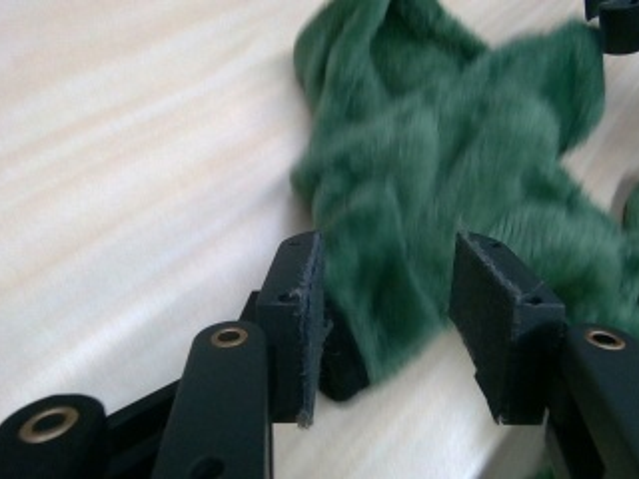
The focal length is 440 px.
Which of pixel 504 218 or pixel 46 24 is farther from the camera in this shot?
pixel 46 24

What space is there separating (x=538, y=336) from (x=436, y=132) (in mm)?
111

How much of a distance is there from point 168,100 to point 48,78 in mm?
55

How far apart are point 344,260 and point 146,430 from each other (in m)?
0.09

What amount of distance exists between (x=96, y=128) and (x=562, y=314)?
20.4 cm

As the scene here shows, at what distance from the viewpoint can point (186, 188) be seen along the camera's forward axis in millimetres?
195

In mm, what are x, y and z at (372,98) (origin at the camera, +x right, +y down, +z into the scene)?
(24, -63, 194)

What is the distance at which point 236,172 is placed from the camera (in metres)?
0.20

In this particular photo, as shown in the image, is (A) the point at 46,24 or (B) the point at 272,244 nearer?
(B) the point at 272,244

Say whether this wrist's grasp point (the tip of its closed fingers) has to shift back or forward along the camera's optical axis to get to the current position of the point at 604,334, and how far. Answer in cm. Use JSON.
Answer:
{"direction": "back", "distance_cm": 4.5}

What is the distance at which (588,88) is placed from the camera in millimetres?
175

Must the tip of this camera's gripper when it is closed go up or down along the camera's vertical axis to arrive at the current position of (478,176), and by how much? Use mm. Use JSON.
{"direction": "up", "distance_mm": 31}

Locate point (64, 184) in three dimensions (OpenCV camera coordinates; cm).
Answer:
(-10.5, -2.3, 18.8)

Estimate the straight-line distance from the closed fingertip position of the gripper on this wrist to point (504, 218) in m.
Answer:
0.07

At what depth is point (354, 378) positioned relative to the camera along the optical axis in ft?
0.47

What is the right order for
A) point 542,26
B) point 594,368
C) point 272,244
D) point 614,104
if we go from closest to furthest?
point 594,368
point 272,244
point 614,104
point 542,26

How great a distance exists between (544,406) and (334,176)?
0.11m

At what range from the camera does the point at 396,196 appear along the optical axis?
0.16 metres

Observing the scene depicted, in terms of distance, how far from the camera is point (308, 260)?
0.09 m

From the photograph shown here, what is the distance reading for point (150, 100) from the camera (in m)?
0.21

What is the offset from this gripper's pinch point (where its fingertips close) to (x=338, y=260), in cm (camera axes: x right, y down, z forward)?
(-1.1, 0.0, 3.6)

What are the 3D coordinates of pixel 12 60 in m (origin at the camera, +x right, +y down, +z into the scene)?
(-0.144, -0.085, 0.215)

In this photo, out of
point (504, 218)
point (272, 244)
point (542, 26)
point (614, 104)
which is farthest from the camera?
point (542, 26)

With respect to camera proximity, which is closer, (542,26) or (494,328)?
(494,328)

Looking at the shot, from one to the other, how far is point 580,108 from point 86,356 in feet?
0.71

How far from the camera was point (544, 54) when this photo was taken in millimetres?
174

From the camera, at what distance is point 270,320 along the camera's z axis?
75 millimetres
